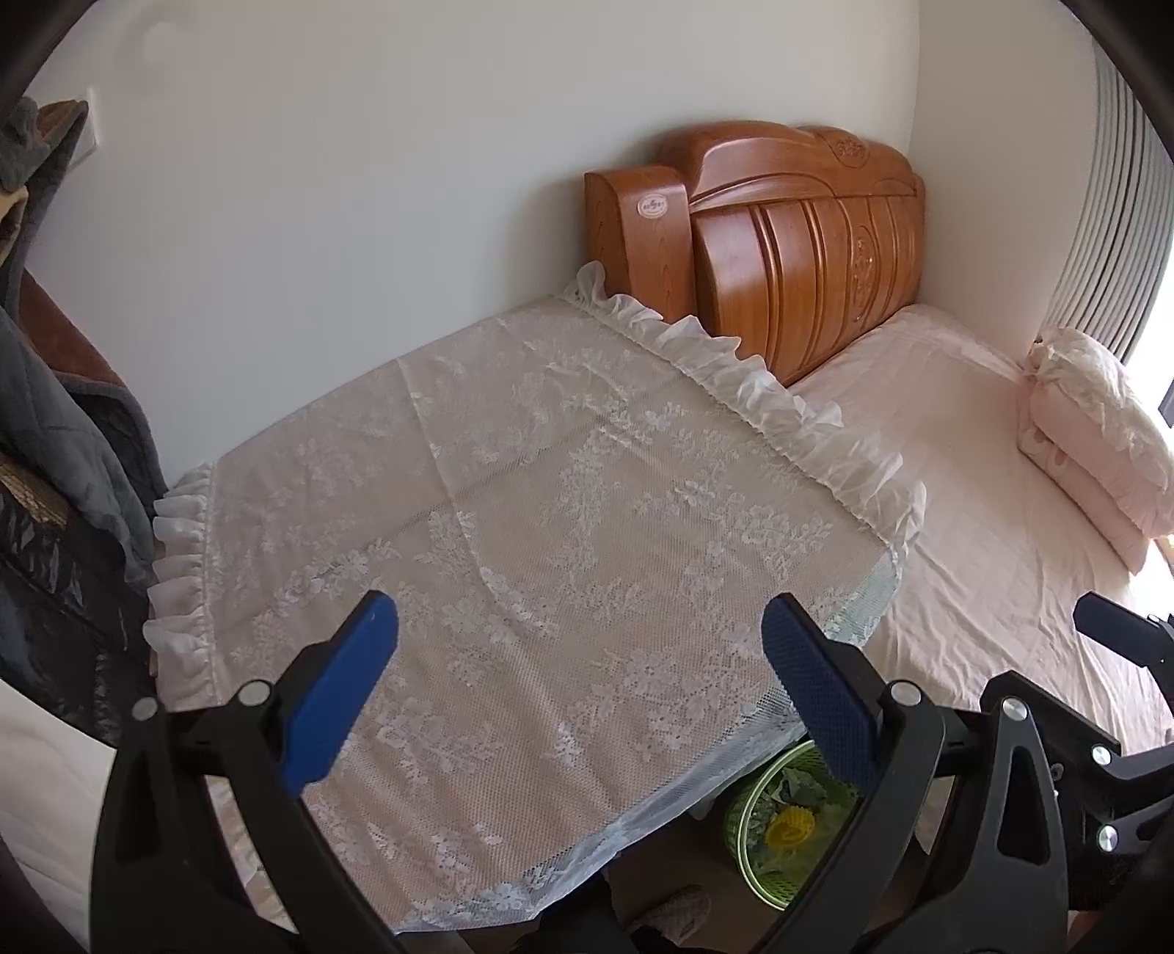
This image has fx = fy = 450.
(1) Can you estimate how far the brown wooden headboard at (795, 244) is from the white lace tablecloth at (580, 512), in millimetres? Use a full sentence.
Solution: From the white lace tablecloth at (580, 512) to the brown wooden headboard at (795, 244) it is 723 mm.
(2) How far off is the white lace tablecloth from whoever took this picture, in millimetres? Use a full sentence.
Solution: The camera sees the white lace tablecloth at a depth of 385 mm.
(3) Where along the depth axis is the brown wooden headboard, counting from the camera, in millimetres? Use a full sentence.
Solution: Looking through the camera, the brown wooden headboard is about 722 mm away.
